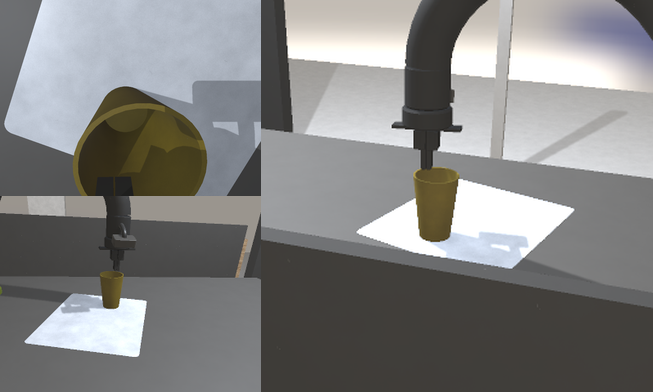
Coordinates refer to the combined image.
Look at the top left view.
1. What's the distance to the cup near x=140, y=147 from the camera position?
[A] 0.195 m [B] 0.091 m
[A]
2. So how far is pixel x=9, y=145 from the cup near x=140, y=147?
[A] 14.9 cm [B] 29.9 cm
[A]
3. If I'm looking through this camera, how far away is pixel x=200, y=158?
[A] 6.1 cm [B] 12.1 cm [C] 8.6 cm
[B]
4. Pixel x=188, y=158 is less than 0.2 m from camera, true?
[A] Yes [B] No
[A]
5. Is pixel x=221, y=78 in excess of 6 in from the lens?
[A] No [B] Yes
[B]
